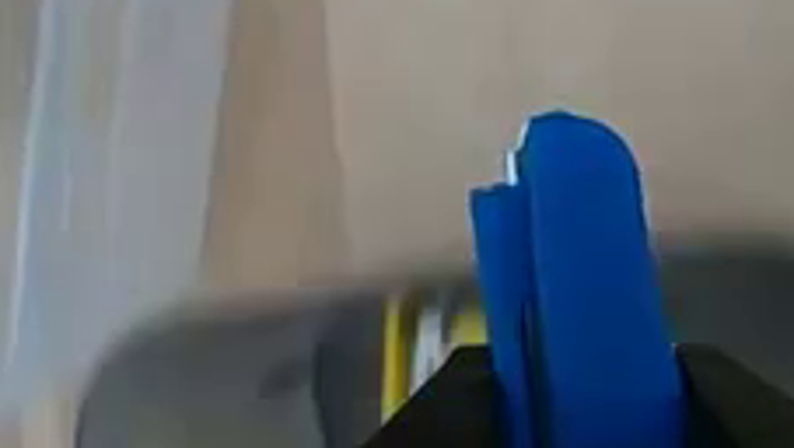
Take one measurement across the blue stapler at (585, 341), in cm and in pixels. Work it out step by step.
True span ≈ 1.6 cm
Edge pixels: (489, 353), (667, 332)
Span in the image = √((667 − 489)² + (353 − 332)²) = 179 px
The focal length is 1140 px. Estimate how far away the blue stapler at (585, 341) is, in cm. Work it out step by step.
Distance from the camera = focal length × true span / span in the image = 1140 × 1.6 / 179 = 10.2 cm
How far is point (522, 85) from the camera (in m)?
0.253
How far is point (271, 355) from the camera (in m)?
0.274
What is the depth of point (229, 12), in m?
0.268
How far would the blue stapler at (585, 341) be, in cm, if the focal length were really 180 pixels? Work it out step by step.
Distance from the camera = focal length × true span / span in the image = 180 × 1.6 / 179 = 1.6 cm
